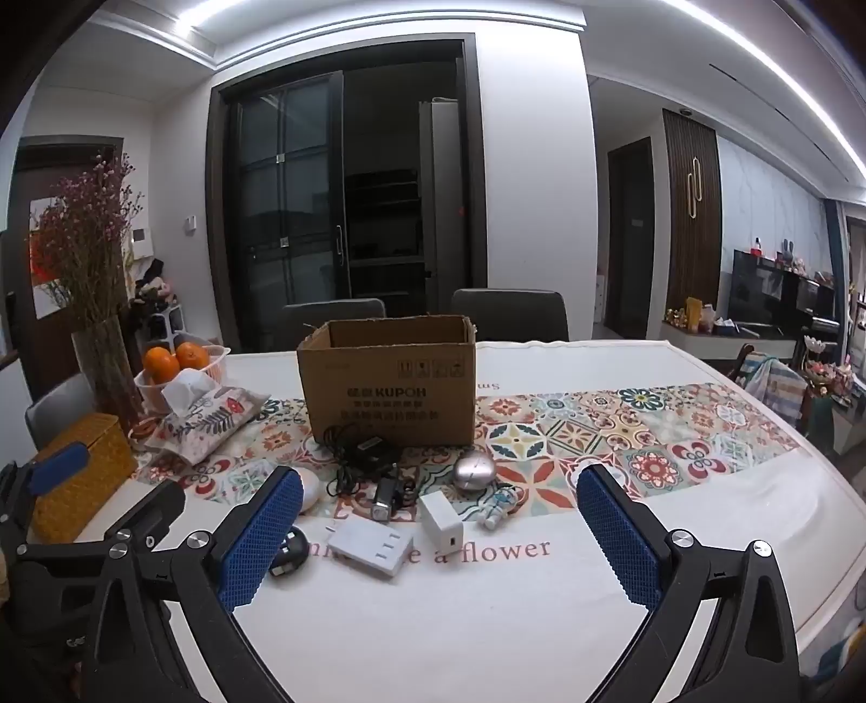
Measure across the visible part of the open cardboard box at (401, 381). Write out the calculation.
True size ≈ 22.8 cm
Edge pixels: (301, 383), (475, 380)
Size in pixels = √((475 − 301)² + (383 − 380)²) = 174 px
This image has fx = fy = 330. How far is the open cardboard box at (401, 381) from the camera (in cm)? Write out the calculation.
Depth = focal length × true size ÷ size in pixels = 330 × 22.8 ÷ 174 = 43.2 cm
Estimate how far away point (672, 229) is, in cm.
207.5
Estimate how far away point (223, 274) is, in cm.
162.0
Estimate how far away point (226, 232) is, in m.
1.568
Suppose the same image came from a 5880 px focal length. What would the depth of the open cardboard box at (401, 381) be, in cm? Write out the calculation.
Depth = focal length × true size ÷ size in pixels = 5880 × 22.8 ÷ 174 = 770.5 cm
